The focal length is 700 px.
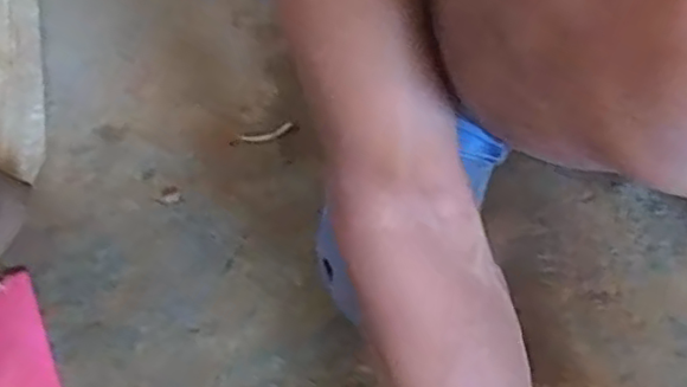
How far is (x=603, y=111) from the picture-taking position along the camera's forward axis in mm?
169

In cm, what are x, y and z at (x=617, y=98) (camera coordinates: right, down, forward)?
(6.4, -2.2, 16.3)

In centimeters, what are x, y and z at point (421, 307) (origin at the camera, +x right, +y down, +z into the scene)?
(3.8, 5.6, 35.1)

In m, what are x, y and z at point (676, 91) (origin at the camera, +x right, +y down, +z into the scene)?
(0.072, -0.022, 0.151)

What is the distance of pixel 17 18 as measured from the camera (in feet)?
2.202

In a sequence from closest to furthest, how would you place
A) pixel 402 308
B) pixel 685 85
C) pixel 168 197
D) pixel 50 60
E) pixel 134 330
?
pixel 685 85 → pixel 402 308 → pixel 134 330 → pixel 168 197 → pixel 50 60

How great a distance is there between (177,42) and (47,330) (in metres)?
0.286

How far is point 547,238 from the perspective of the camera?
55.0 centimetres

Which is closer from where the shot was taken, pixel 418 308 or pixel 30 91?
pixel 418 308

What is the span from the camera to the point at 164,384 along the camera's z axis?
1.639 ft

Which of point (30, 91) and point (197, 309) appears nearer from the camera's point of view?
point (197, 309)

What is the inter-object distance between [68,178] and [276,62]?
0.674 feet

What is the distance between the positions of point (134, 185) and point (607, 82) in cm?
47.8

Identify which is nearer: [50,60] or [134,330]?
[134,330]

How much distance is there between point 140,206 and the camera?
0.572 metres

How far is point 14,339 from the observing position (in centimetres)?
50.8

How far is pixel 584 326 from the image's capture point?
50.9 centimetres

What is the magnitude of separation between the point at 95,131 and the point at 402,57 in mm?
411

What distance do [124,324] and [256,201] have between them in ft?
0.445

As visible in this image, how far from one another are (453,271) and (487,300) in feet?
0.079

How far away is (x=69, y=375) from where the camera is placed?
1.639ft

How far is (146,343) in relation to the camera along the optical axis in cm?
51.4

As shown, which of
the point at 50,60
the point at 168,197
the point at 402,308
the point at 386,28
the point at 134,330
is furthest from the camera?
the point at 50,60
